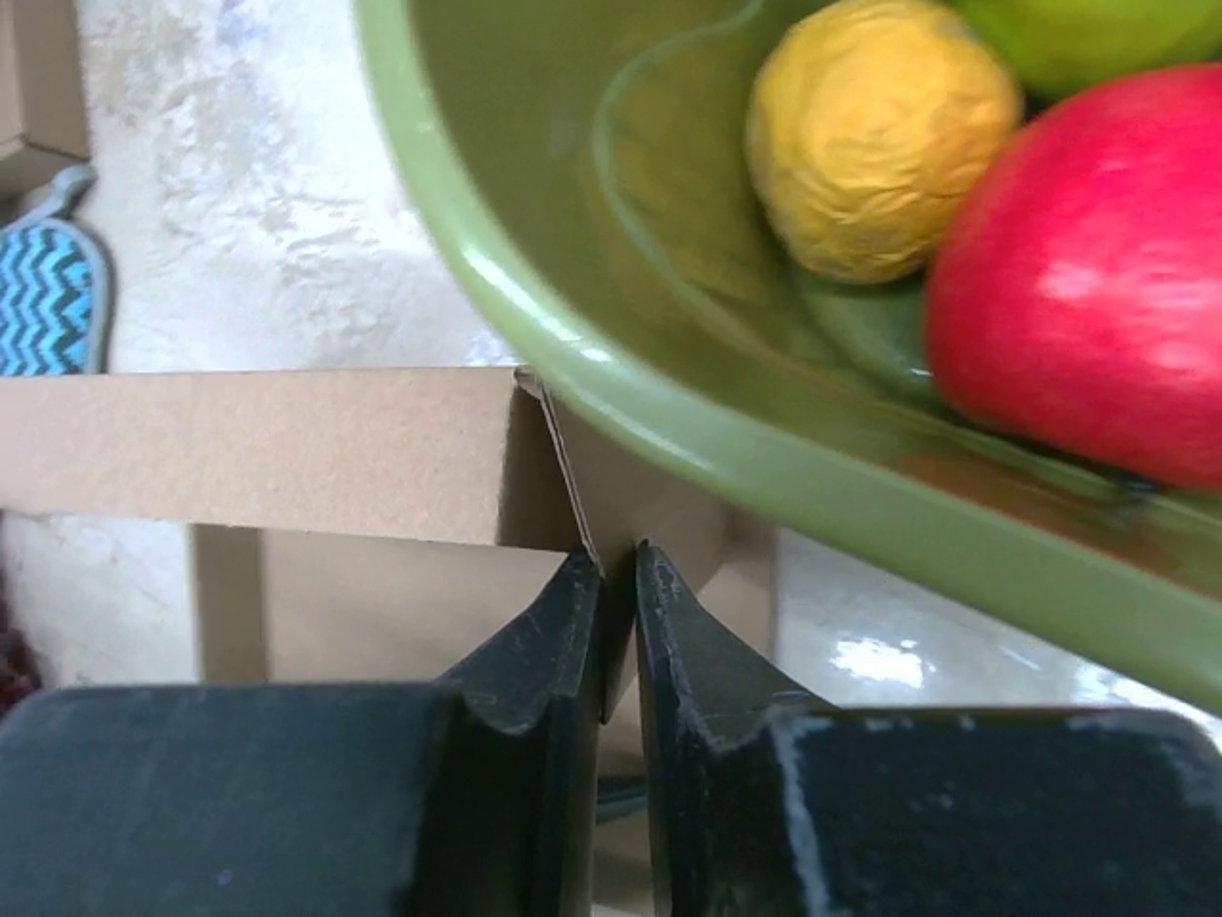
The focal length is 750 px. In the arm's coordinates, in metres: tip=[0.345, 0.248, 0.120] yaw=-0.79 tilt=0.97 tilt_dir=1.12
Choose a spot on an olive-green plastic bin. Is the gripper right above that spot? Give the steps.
Olive-green plastic bin: at (566, 132)
Spot straight below the gripper: (766, 528)
Offset right in the picture ≈ 0.010 m, ignoring height (the point only appears left of the landing spot because of the viewpoint)
Offset up in the picture ≈ 0.067 m
Picture right, in the arm's axes = (cos(yaw), sin(yaw)) = (cos(-0.79), sin(-0.79)) = (0.704, -0.710)
Picture up, in the arm's axes = (-sin(yaw), cos(yaw)) = (0.710, 0.704)
Move = offset right × picture right + offset up × picture up = 0.010 × (0.704, -0.710) + 0.067 × (0.710, 0.704) = (0.055, 0.040) m
Target = tip + move = (0.345, 0.248) + (0.055, 0.040) = (0.400, 0.288) m
Length of the move = √(0.055² + 0.040²) = 0.068 m
Lined up (within 0.02 m)? 0.068 ≥ 0.02, so no
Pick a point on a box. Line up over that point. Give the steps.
Box: at (44, 128)
Spot straight below the gripper: (766, 528)
Offset right in the picture ≈ -0.351 m
Offset up in the picture ≈ 0.189 m
Picture right, in the arm's axes = (cos(yaw), sin(yaw)) = (cos(-0.79), sin(-0.79)) = (0.704, -0.710)
Picture up, in the arm's axes = (-sin(yaw), cos(yaw)) = (0.710, 0.704)
Move = offset right × picture right + offset up × picture up = -0.351 × (0.704, -0.710) + 0.189 × (0.710, 0.704) = (-0.113, 0.382) m
Target = tip + move = (0.345, 0.248) + (-0.113, 0.382) = (0.232, 0.630) m
Length of the move = √((-0.113)² + 0.382²) = 0.398 m
Lined up before moving (within 0.02 m)? 0.398 ≥ 0.02, so no
